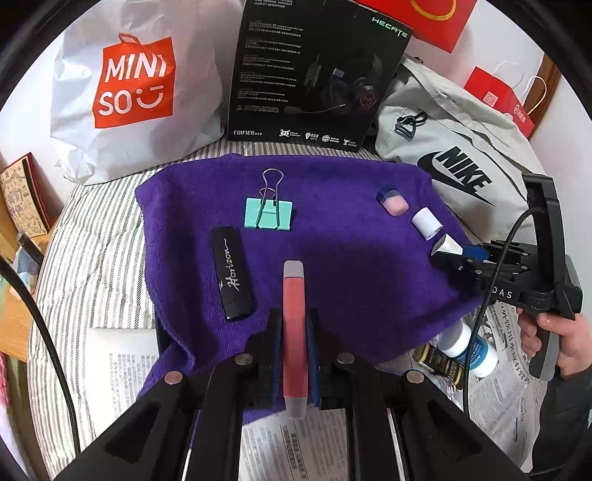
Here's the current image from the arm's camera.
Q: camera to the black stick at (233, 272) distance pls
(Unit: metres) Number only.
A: 0.164
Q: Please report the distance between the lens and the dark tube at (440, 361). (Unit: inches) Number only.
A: 6.3
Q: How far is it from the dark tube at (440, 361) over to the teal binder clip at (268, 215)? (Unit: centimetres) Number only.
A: 21.1
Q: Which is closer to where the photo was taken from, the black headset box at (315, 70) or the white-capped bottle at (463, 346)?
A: white-capped bottle
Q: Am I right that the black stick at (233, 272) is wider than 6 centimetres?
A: no
